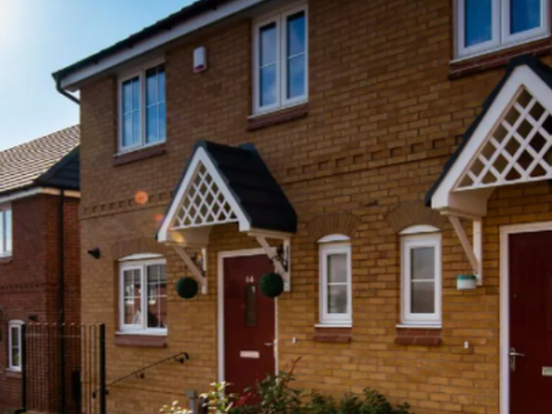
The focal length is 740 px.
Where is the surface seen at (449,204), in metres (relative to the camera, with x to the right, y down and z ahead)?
(1.65, -0.01, 7.19)

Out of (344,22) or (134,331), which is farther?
(134,331)

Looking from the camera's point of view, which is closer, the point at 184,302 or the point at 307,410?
the point at 307,410

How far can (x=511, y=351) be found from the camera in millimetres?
7419

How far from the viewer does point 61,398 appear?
15.3 meters

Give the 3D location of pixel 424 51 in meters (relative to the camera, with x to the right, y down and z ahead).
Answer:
(1.63, -1.70, 8.42)

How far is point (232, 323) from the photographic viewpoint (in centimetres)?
1040

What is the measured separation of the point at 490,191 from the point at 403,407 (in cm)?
252

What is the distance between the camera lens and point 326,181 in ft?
30.4

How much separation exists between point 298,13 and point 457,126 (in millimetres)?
3084

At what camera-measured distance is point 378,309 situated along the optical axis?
28.0 feet

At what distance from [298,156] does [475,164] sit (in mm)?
3034

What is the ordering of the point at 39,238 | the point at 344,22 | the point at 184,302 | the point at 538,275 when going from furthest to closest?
the point at 39,238, the point at 184,302, the point at 344,22, the point at 538,275

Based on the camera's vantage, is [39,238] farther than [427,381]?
Yes

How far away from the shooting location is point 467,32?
8.18 metres

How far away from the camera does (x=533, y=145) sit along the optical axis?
6941mm

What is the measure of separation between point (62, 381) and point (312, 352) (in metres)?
7.47

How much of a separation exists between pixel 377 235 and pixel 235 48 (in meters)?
3.75

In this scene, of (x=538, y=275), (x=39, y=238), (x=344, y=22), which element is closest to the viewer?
(x=538, y=275)

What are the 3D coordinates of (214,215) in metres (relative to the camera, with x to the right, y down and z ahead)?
(-0.81, 0.13, 9.58)

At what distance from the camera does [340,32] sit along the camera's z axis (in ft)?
30.6

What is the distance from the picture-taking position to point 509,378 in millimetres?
7403

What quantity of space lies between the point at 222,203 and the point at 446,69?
3152mm
